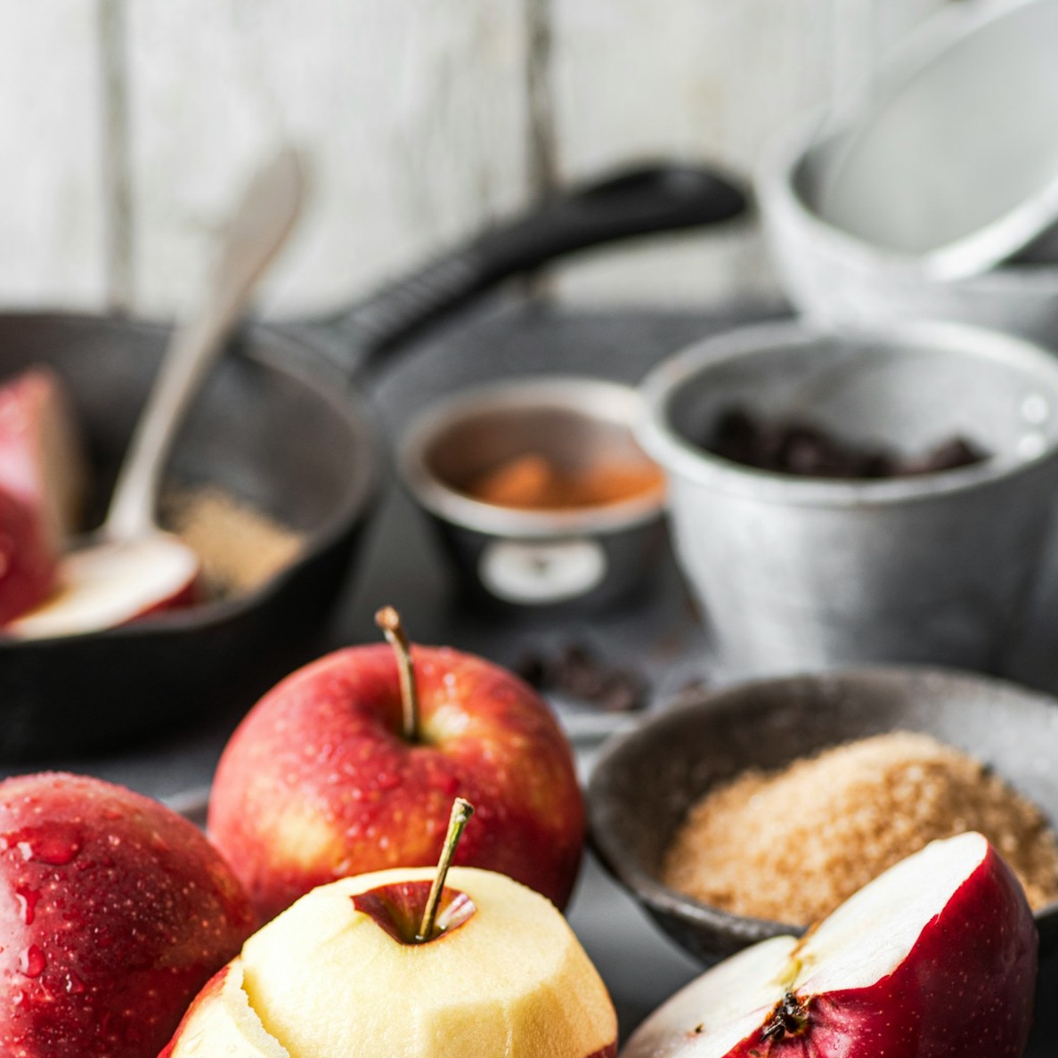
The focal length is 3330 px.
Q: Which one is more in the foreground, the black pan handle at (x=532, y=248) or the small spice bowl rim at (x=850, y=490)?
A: The small spice bowl rim
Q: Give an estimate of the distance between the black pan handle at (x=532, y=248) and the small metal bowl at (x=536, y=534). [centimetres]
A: 11.5 centimetres
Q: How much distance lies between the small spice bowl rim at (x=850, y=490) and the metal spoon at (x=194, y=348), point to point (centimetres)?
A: 19.6 centimetres
